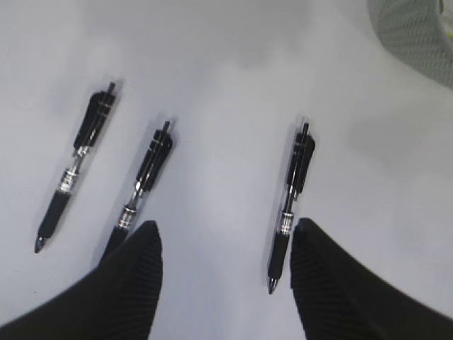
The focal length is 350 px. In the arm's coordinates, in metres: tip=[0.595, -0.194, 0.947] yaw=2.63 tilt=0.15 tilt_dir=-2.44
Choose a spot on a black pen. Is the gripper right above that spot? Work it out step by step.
Black pen: pixel (161, 144)
Spot straight below the gripper: (210, 132)
Error right in the picture ≈ -0.037 m
Error up in the picture ≈ -0.007 m
Picture right, in the arm's axes = (cos(yaw), sin(yaw)) = (cos(2.63), sin(2.63)) = (-0.872, 0.490)
Picture up, in the arm's axes = (-sin(yaw), cos(yaw)) = (-0.490, -0.872)
Move = error right * picture right + error up * picture up = -0.037 * (-0.872, 0.490) + (-0.007) * (-0.490, -0.872) = (0.036, -0.012) m
New position = tip + move = (0.595, -0.194) + (0.036, -0.012) = (0.631, -0.206) m
Distance to move = sqrt(0.036^2 + (-0.012)^2) = 0.038 m
Lined up (within 0.02 m)? 0.038 >= 0.02, so no
